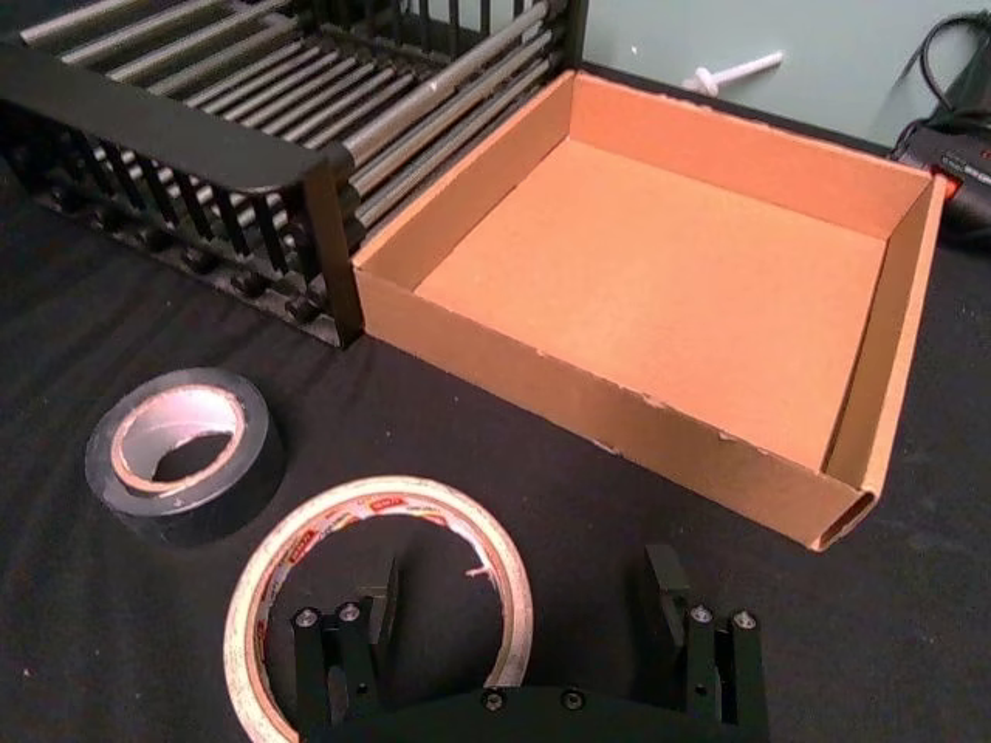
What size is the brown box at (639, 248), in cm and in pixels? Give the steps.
Actual span ≈ 20.2 cm
Edges: (462, 162), (906, 378)
Span in the image = √((906 - 462)² + (378 - 162)²) = 494 px
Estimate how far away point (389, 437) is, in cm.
23.5
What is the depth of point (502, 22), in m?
0.460
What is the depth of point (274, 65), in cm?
41.4
